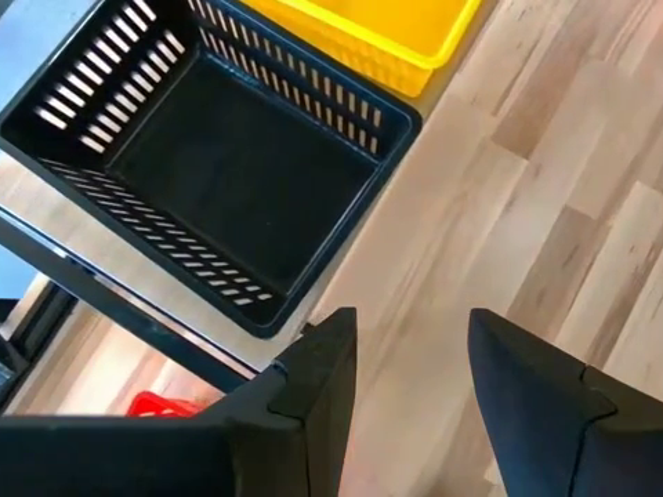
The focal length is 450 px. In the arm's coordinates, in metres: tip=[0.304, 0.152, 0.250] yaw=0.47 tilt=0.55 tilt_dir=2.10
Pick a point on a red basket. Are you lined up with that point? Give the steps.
Red basket: pixel (145, 402)
Going straight down, the gripper lands at: (407, 339)
Gap right in the image ≈ -0.207 m
Gap up in the image ≈ -0.048 m
Image right, in the arm's axes = (cos(yaw), sin(yaw)) = (cos(0.47), sin(0.47)) = (0.892, 0.453)
Image up, in the arm's axes = (-sin(yaw), cos(yaw)) = (-0.453, 0.892)
Move = gap right × image right + gap up × image up = -0.207 × (0.892, 0.453) + (-0.048) × (-0.453, 0.892) = (-0.163, -0.137) m
Goal = tip + move = (0.304, 0.152) + (-0.163, -0.137) = (0.141, 0.015) m
Length of the move = √((-0.163)² + (-0.137)²) = 0.213 m
Lined up (within 0.02 m)? 0.213 ≥ 0.02, so no
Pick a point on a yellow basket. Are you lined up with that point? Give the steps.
Yellow basket: pixel (419, 26)
Going straight down, the gripper lands at: (407, 339)
Gap right in the image ≈ 0.009 m
Gap up in the image ≈ 0.172 m
Image right, in the arm's axes = (cos(yaw), sin(yaw)) = (cos(0.47), sin(0.47)) = (0.892, 0.453)
Image up, in the arm's axes = (-sin(yaw), cos(yaw)) = (-0.453, 0.892)
Move = gap right × image right + gap up × image up = 0.009 × (0.892, 0.453) + 0.172 × (-0.453, 0.892) = (-0.070, 0.158) m
Goal = tip + move = (0.304, 0.152) + (-0.070, 0.158) = (0.234, 0.310) m
Length of the move = √((-0.070)² + 0.158²) = 0.173 m
Lined up (within 0.02 m)? 0.173 ≥ 0.02, so no
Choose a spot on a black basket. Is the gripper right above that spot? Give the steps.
Black basket: pixel (198, 126)
Going straight down, the gripper lands at: (407, 339)
Gap right in the image ≈ -0.112 m
Gap up in the image ≈ 0.112 m
Image right, in the arm's axes = (cos(yaw), sin(yaw)) = (cos(0.47), sin(0.47)) = (0.892, 0.453)
Image up, in the arm's axes = (-sin(yaw), cos(yaw)) = (-0.453, 0.892)
Move = gap right × image right + gap up × image up = -0.112 × (0.892, 0.453) + 0.112 × (-0.453, 0.892) = (-0.151, 0.049) m
Goal = tip + move = (0.304, 0.152) + (-0.151, 0.049) = (0.153, 0.201) m
Length of the move = √((-0.151)² + 0.049²) = 0.159 m
Lined up (within 0.02 m)? 0.159 ≥ 0.02, so no
